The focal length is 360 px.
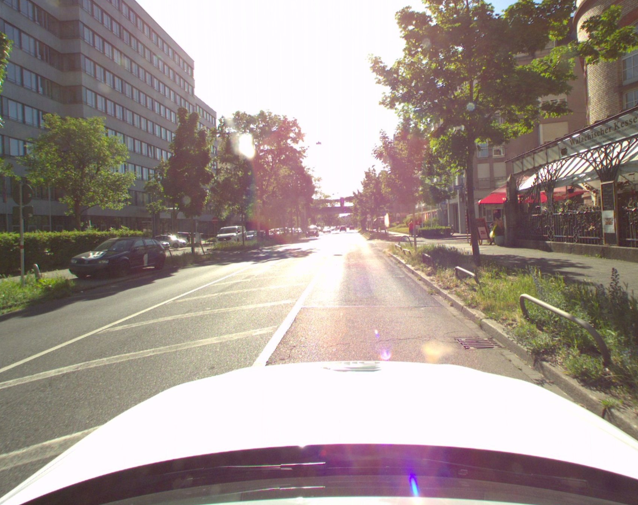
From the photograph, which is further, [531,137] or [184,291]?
[531,137]

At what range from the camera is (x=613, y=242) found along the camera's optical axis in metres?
9.17

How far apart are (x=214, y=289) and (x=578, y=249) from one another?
417 inches

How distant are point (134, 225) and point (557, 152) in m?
54.1

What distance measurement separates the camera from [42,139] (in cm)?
2572

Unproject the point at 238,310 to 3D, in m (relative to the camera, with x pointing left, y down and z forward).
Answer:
(1.46, 1.04, 6.94)

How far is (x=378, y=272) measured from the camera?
11.6m

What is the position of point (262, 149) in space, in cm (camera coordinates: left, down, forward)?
(574, -1056, 3754)

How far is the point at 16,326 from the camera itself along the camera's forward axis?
24.5ft

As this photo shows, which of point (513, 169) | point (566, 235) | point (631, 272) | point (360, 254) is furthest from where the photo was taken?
point (360, 254)

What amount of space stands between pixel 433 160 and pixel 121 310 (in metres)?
12.7

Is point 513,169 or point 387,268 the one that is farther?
point 513,169

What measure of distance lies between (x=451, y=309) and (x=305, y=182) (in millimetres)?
50970

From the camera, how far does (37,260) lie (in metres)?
16.3

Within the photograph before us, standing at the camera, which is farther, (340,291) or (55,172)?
(55,172)

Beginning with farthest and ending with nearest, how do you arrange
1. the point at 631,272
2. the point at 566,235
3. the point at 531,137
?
the point at 531,137 > the point at 566,235 > the point at 631,272

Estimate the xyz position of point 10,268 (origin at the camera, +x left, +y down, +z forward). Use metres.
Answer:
(11.85, 0.52, 15.13)

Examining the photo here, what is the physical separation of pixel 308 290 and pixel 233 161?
30138mm

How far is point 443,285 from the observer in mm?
8189

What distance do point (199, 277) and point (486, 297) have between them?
9.82m

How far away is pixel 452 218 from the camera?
39957 millimetres

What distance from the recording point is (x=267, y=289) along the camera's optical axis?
9.06 meters

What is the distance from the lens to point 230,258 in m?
21.5
